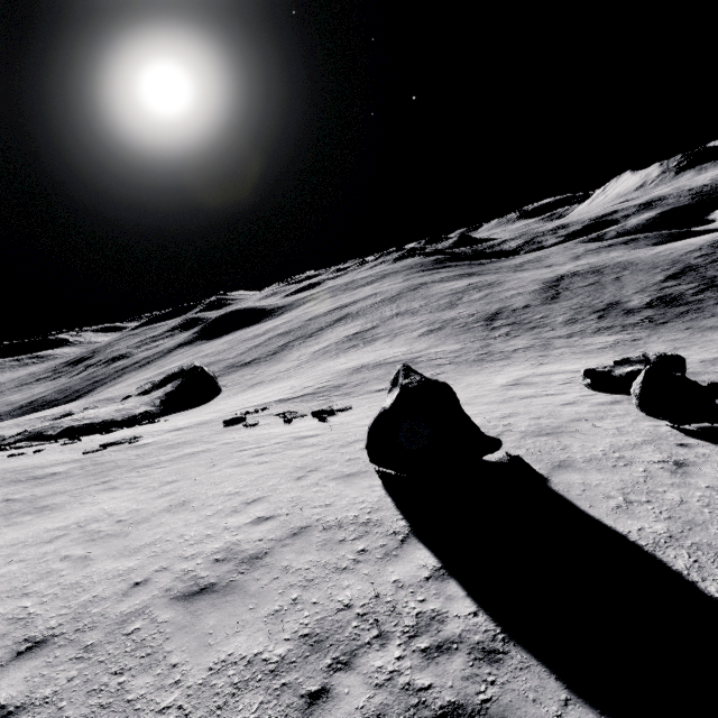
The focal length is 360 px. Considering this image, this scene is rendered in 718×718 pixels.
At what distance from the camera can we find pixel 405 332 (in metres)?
48.5

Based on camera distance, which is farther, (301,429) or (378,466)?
(301,429)

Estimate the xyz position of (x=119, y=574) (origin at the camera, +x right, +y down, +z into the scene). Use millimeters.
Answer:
(-4420, 3985, 6625)

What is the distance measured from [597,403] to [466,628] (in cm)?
1176

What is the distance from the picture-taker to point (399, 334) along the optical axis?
48.2m

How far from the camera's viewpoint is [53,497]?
11.7 m

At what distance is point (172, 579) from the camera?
6.24 m

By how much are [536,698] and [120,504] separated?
10568 millimetres

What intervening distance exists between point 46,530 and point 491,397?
1615 cm

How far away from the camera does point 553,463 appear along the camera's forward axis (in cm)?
812

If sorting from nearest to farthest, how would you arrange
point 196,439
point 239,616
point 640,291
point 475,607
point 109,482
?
point 475,607, point 239,616, point 109,482, point 196,439, point 640,291

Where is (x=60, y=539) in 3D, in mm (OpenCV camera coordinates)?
(-7066, 4255, 8484)

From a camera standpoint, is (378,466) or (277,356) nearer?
(378,466)

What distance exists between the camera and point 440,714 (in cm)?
358

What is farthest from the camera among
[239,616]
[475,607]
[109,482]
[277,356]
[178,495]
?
[277,356]

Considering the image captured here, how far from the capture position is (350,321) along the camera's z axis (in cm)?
7362

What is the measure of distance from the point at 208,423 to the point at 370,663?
20313 mm

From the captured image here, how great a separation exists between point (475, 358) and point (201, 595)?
83.1ft

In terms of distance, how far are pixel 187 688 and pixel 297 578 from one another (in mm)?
1866

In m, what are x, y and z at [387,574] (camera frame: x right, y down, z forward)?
(0.44, 3.32, 5.51)

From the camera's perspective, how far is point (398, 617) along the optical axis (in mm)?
4742

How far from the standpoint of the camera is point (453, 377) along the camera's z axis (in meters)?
23.3

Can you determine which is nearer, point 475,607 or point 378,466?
point 475,607
